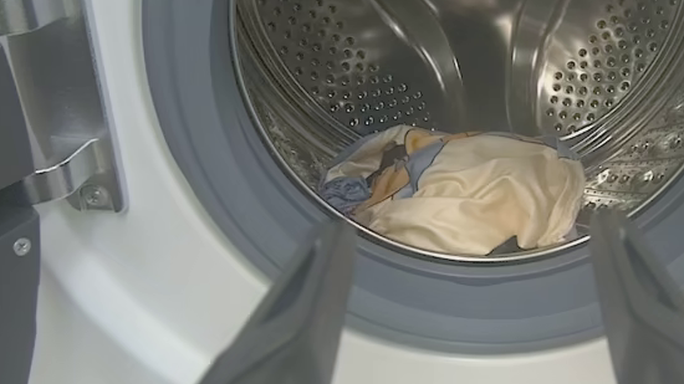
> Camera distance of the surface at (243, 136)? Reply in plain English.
By my estimate, the surface at (243, 136) is 352 millimeters from the camera.
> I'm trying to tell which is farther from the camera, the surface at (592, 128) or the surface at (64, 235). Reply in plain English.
Between the surface at (592, 128) and the surface at (64, 235), the object deeper in the scene is the surface at (592, 128).
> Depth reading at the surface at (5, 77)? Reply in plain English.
By my estimate, the surface at (5, 77) is 266 millimeters from the camera.
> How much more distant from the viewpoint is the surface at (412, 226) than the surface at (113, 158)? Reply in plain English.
From the viewpoint, the surface at (412, 226) is farther than the surface at (113, 158) by approximately 120 millimeters.
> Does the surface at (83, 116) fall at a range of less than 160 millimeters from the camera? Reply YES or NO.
NO
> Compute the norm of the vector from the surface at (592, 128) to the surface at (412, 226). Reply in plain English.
Taking depth into account, the surface at (592, 128) and the surface at (412, 226) are 324 millimeters apart.
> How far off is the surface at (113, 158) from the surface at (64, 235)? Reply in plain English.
The surface at (113, 158) lies at a distance from the surface at (64, 235) of about 57 millimeters.
